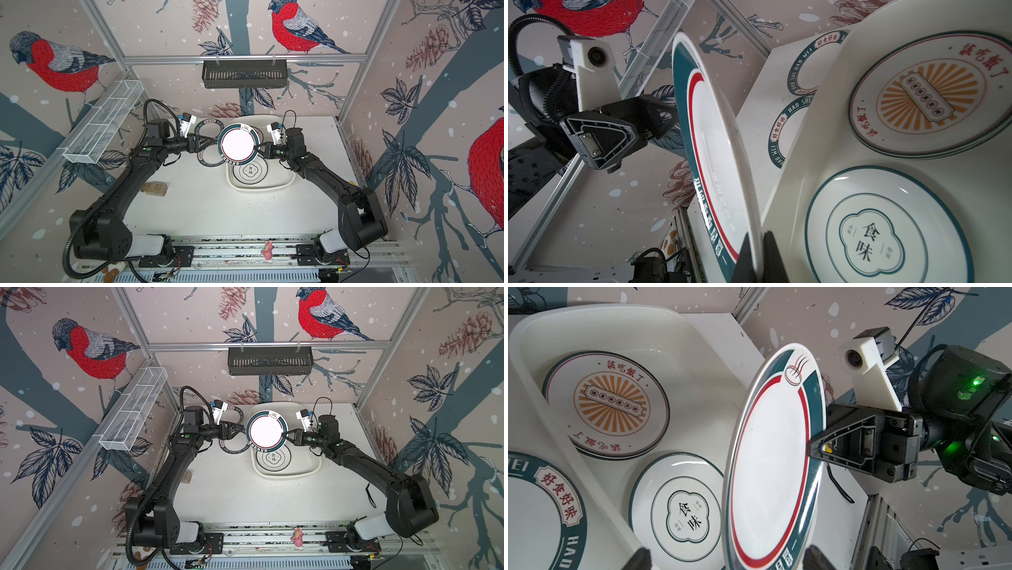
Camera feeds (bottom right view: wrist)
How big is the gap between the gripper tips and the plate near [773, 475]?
122 millimeters
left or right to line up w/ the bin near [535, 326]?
left
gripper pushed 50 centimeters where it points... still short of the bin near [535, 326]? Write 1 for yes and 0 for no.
0
